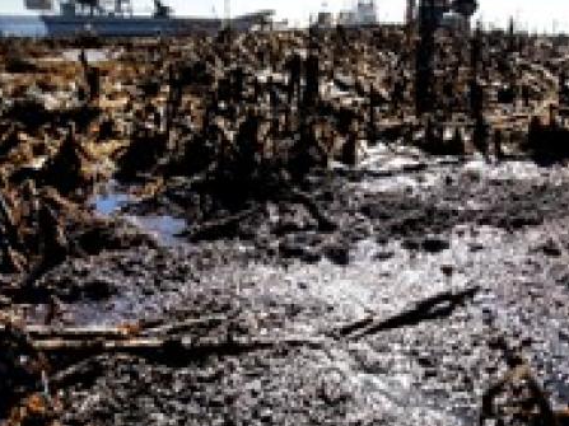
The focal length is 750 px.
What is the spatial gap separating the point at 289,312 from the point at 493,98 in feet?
45.6

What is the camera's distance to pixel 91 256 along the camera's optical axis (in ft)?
27.1

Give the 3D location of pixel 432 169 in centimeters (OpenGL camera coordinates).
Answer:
(248, 73, -1252)

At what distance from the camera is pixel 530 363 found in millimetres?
5795

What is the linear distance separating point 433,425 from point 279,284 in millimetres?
2873

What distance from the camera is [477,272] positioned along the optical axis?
7845 mm

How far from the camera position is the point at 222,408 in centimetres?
509

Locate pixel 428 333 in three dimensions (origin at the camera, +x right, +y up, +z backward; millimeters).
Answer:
(1214, -1021, -6287)

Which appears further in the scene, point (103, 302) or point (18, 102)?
point (18, 102)

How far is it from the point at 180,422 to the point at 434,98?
13.8 metres

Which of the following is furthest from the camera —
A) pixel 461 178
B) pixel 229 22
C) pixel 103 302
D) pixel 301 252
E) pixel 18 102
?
pixel 229 22

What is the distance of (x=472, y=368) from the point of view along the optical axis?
569 cm

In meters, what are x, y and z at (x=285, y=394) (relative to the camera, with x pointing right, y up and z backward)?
(0.01, -1.26, -5.25)

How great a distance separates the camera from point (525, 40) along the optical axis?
110ft

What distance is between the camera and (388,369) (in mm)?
5669

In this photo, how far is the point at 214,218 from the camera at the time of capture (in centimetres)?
982

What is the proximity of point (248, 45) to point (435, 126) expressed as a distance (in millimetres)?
10188

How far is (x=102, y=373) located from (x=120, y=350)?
0.28 metres

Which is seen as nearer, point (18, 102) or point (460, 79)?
point (18, 102)

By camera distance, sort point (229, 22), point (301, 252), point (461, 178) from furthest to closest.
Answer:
point (229, 22)
point (461, 178)
point (301, 252)

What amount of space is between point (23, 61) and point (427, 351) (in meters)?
24.3

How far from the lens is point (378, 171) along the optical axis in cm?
1240

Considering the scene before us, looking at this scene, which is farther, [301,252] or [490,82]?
[490,82]
